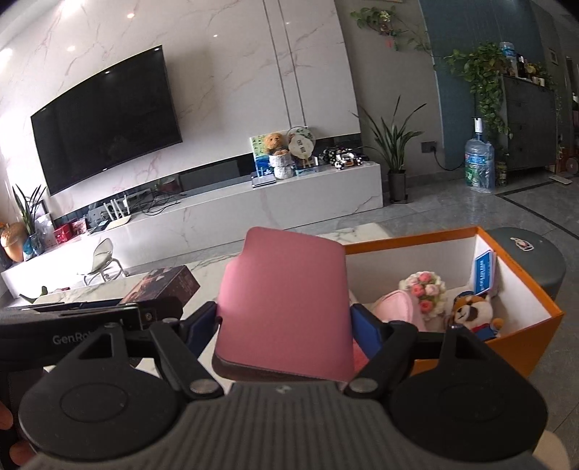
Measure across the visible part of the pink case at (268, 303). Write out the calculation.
Real span ≈ 6.6 cm
Opposite edges: (217, 303), (350, 305)
Span in pixels = sqrt((350 - 217)^2 + (305 - 303)^2) = 133 px
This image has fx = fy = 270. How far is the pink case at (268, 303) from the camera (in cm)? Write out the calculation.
Distance = focal length * real span / span in pixels = 270 * 6.6 / 133 = 13.4 cm
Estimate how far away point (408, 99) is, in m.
1.693
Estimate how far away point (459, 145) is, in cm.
187.1
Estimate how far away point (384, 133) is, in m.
1.786
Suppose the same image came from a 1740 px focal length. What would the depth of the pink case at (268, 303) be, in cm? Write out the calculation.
Distance = focal length * real span / span in pixels = 1740 * 6.6 / 133 = 86.3 cm
